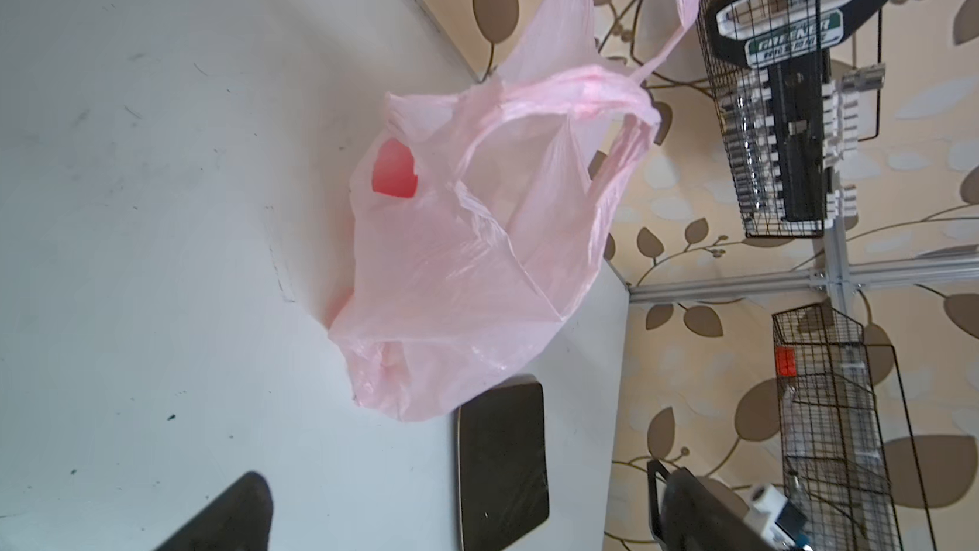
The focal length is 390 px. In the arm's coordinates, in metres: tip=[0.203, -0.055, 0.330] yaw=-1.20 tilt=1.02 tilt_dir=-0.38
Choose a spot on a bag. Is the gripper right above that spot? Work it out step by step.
Bag: at (498, 230)
Going straight down, the gripper lands at: (159, 406)
Offset right in the picture ≈ 0.094 m
Offset up in the picture ≈ 0.099 m
Picture right, in the arm's axes = (cos(yaw), sin(yaw)) = (cos(-1.20), sin(-1.20)) = (0.362, -0.932)
Picture up, in the arm's axes = (-sin(yaw), cos(yaw)) = (0.932, 0.362)
Move = offset right × picture right + offset up × picture up = 0.094 × (0.362, -0.932) + 0.099 × (0.932, 0.362) = (0.126, -0.052) m
Target = tip + move = (0.203, -0.055) + (0.126, -0.052) = (0.329, -0.107) m
Distance to move = √(0.126² + (-0.052)²) = 0.136 m
Lined up (within 0.02 m)? 0.136 ≥ 0.02, so no
